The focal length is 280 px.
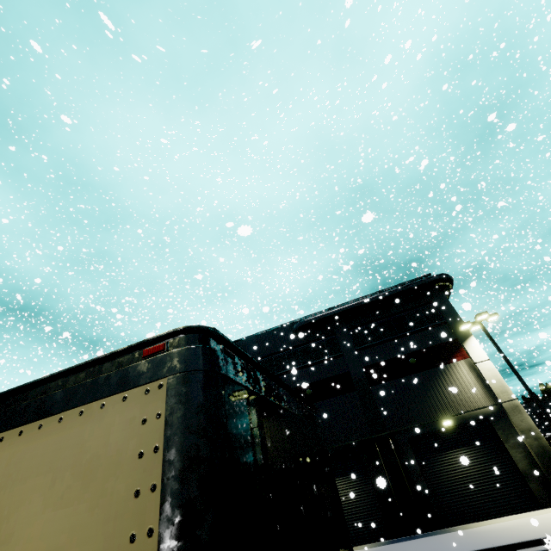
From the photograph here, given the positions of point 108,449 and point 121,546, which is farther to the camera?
point 108,449

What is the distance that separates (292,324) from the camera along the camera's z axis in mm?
24953

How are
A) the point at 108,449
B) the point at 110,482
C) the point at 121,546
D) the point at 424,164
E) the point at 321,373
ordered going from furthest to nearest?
the point at 321,373 > the point at 424,164 > the point at 108,449 > the point at 110,482 > the point at 121,546

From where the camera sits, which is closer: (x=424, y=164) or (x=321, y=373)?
(x=424, y=164)

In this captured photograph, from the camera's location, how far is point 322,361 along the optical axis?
22.2m

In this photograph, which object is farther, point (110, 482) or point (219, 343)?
point (219, 343)

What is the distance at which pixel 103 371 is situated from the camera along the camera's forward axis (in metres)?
1.42

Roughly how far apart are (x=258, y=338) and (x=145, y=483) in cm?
2483

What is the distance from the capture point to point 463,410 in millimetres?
17547

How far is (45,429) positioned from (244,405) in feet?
3.06

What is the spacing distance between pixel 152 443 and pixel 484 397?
22613 millimetres

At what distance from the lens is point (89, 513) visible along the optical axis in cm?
102

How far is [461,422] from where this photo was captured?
17266 mm

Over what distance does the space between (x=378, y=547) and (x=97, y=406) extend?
20070 millimetres

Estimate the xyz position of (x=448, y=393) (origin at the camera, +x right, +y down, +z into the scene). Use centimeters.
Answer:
(1150, 785, 1827)

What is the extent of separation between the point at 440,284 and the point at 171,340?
24.1 meters

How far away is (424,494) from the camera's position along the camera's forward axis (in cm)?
1606

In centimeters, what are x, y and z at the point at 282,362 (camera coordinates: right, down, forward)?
(62, 742, 2341)

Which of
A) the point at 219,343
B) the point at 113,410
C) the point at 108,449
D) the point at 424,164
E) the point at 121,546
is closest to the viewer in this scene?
the point at 121,546

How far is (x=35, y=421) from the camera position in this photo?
1.34 m

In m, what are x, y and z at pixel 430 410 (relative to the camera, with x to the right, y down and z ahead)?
(10.17, 8.86, 18.12)

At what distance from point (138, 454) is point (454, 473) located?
21917mm

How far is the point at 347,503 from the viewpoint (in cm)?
1727
